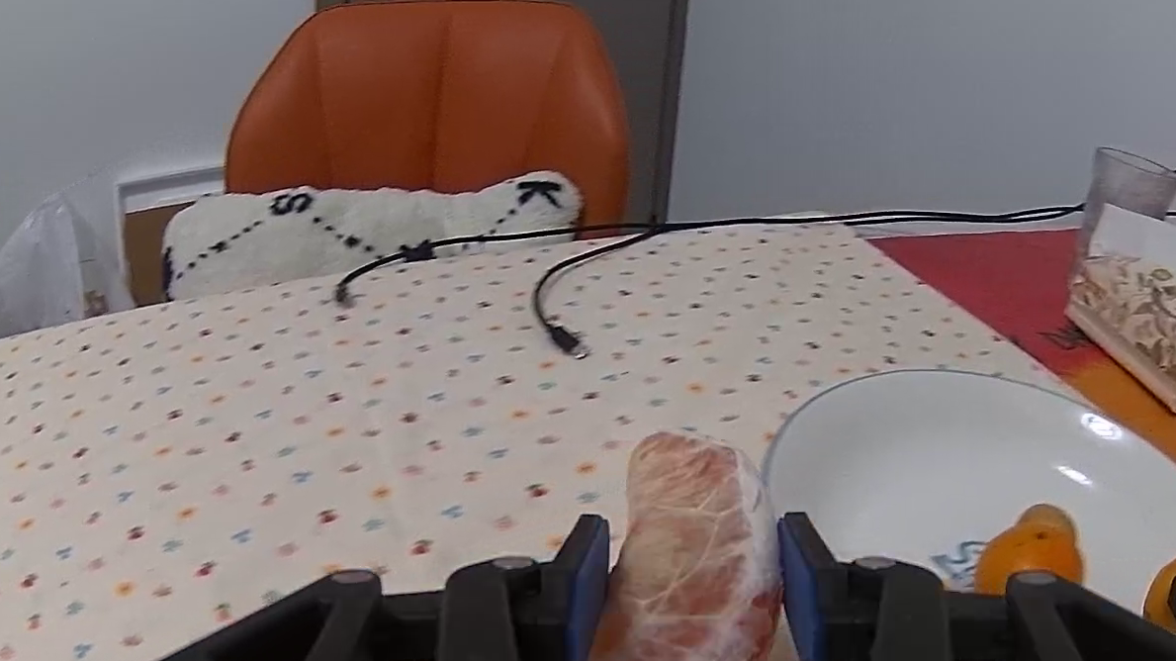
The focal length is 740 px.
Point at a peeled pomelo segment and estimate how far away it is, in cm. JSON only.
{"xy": [685, 630], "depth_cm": 12.0}
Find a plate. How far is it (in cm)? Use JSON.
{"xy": [911, 465], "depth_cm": 31.1}
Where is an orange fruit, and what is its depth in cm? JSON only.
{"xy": [1032, 545], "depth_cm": 23.2}
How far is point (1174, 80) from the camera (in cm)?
71.5
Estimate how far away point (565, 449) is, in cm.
31.8
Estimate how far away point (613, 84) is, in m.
0.765
